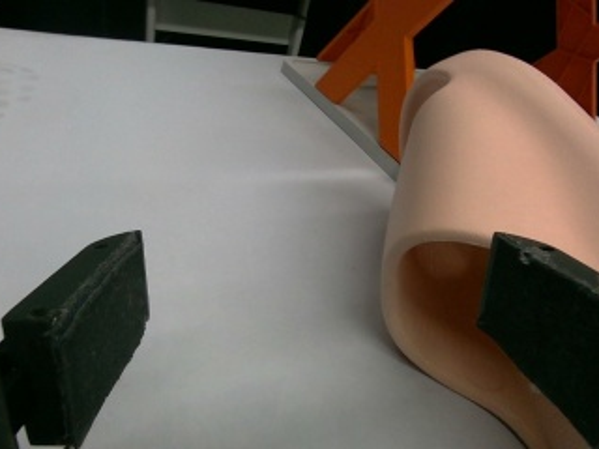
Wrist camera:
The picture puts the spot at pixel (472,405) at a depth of 16 cm.
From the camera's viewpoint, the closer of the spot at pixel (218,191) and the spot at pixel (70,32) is the spot at pixel (218,191).
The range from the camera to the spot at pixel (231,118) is 31 cm.
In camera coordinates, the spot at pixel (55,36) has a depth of 36 cm.
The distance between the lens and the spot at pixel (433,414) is 16 cm.
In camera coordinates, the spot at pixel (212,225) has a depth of 21 cm.
